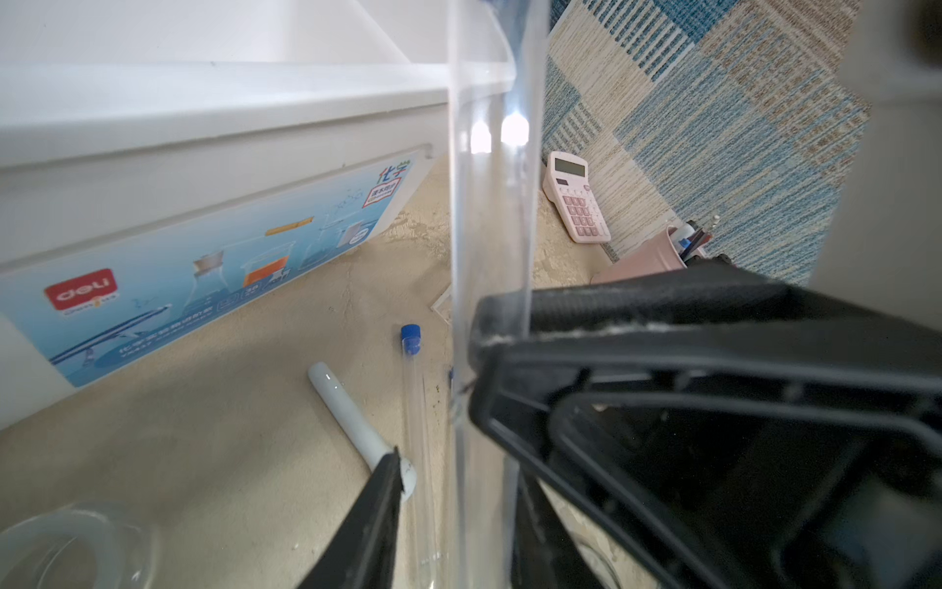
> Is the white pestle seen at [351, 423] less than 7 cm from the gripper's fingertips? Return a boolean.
False
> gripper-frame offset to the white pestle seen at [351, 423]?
6.3 cm to the left / 8.2 cm down / 9.2 cm forward
